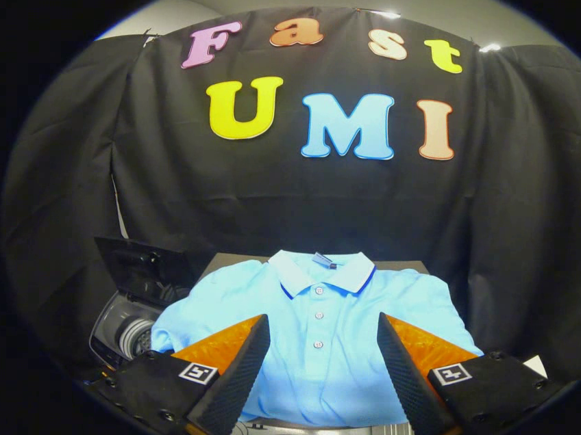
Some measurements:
- What's the camera depth reading for the dark table near (x=228, y=258) (mm)? Roughly is fine.
= 397
- For this image, is the light blue polo shirt near (x=324, y=331) less than 520 mm away from the camera?
= yep
- What depth does the camera see pixel (x=391, y=211) at (mm)? Roughly is fine.
= 857
- Depth of pixel (x=175, y=335) from the viewer (mm)? Roughly is fine.
= 176
